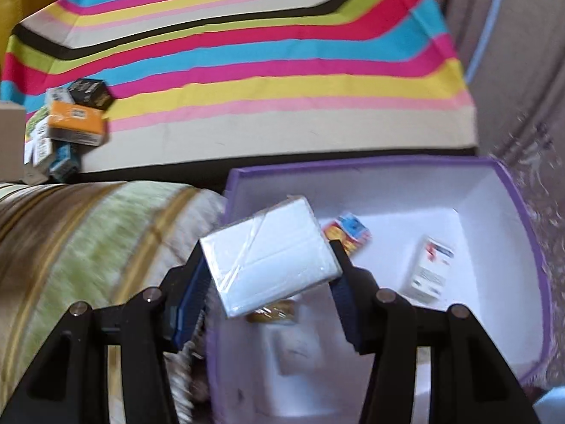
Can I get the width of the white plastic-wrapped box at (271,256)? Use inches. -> ~1.7 in
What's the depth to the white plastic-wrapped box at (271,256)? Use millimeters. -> ~91 mm
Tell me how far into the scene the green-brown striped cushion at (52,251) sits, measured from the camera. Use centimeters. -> ~12.7 cm
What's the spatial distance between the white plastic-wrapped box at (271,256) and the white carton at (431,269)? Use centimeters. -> ~23.1 cm
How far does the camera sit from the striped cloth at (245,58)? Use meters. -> ~0.346 m
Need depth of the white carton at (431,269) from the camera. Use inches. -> ~9.0 in
